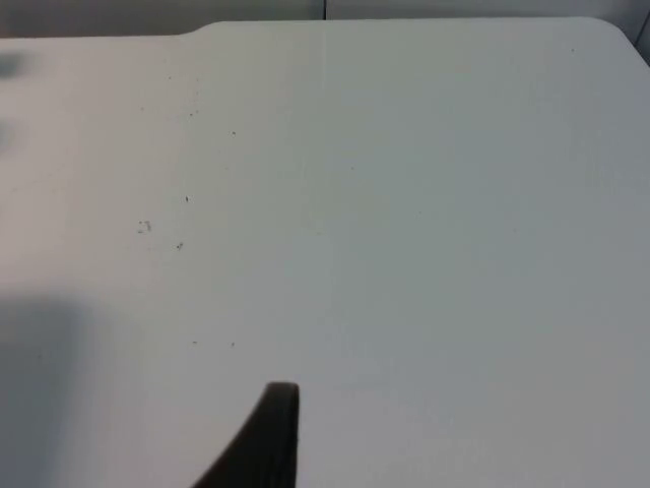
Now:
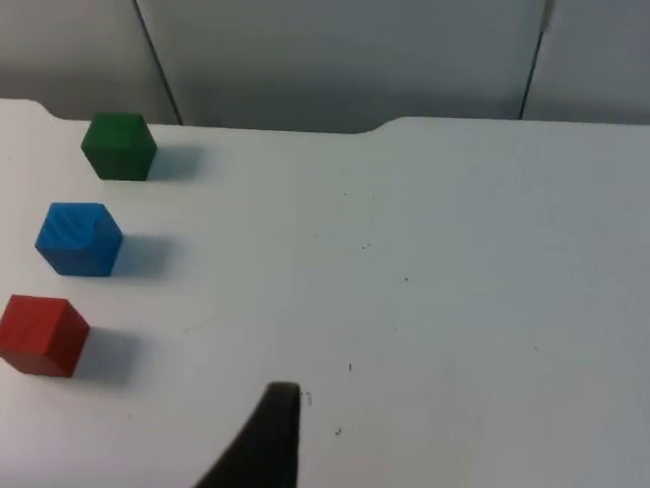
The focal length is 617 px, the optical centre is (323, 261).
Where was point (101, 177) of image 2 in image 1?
out of view
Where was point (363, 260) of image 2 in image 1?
[192, 123]
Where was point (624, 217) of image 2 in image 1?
[414, 78]
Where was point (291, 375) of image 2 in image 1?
[129, 211]
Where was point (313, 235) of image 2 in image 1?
[141, 109]
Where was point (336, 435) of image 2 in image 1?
[177, 248]
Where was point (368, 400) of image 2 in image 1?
[206, 220]
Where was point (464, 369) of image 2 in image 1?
[292, 189]
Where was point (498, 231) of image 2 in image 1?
[312, 94]
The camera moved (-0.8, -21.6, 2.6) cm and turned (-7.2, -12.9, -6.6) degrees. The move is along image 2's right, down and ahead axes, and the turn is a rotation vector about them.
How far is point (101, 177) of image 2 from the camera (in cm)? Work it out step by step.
Match in image 1: out of view, so can't triangulate
Depth by eye ≈ 64.7 cm
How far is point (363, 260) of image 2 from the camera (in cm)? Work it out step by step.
Match in image 1: (192, 123)
Lens distortion: small
Corrected for the turn = (192, 123) rotated by (7.2, 12.9, 6.6) degrees = (352, 36)
Shift in y = 36 - 260 = -224 px
Pixels from centre = 36 - 261 = -225 px
Depth = (focal length · move down - pixels from centre · move ahead) / shift = (617 · (-21.6) - (-225) · 2.6) / (-224) = (-13327.2 - (-585)) / (-224) = -12742.2 / (-224) = 56.9 cm
